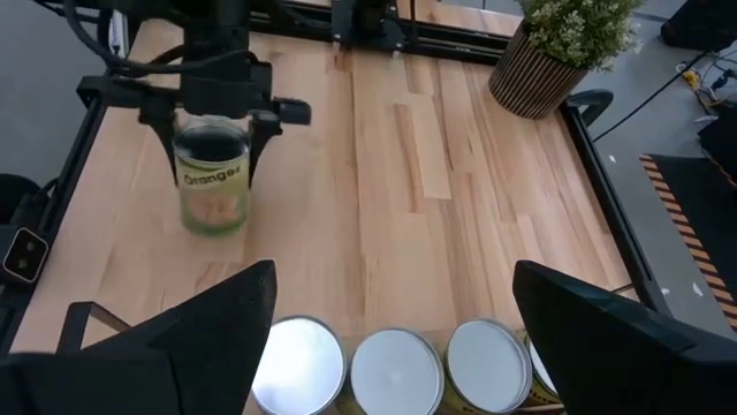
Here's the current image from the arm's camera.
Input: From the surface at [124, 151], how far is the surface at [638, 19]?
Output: 372.1 cm.
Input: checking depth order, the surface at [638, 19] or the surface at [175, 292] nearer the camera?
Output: The surface at [175, 292].
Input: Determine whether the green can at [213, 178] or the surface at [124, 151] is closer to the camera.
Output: The green can at [213, 178].
